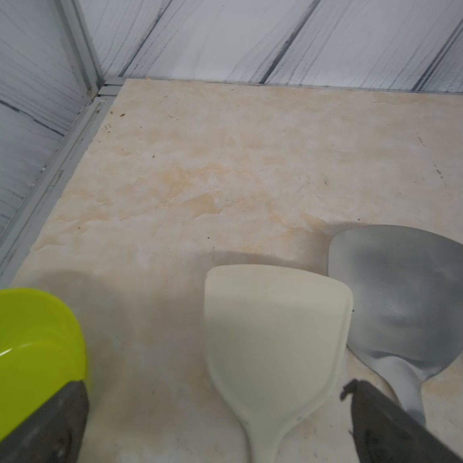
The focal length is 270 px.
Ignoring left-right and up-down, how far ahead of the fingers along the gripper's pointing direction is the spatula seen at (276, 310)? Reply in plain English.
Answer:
The gripper's remaining advance to be level with the spatula seen at (276, 310) is 7.0 cm.
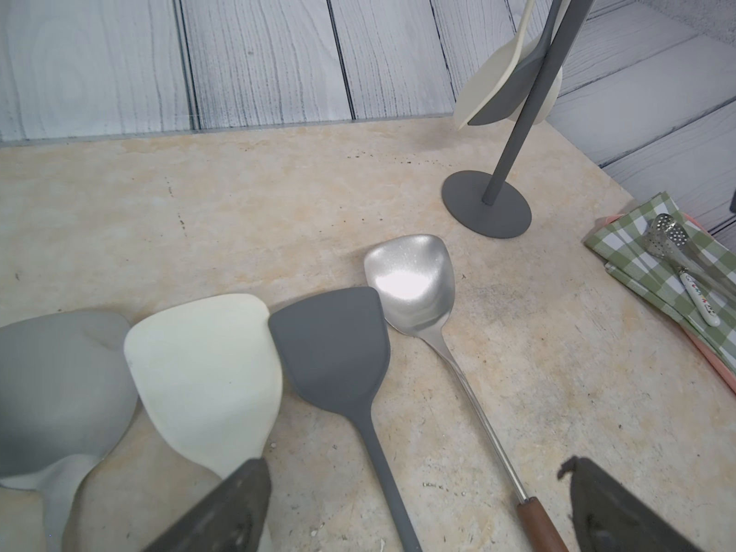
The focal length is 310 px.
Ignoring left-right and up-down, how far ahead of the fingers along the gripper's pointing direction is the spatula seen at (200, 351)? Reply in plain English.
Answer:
The gripper's remaining advance to be level with the spatula seen at (200, 351) is 11.1 cm.
